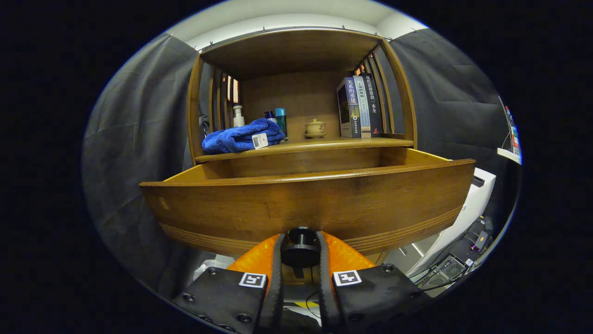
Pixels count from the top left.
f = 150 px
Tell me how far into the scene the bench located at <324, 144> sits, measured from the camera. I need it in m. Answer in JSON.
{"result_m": 0.310}
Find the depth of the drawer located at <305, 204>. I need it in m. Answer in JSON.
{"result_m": 0.141}
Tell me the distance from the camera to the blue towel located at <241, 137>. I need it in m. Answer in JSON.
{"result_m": 0.309}
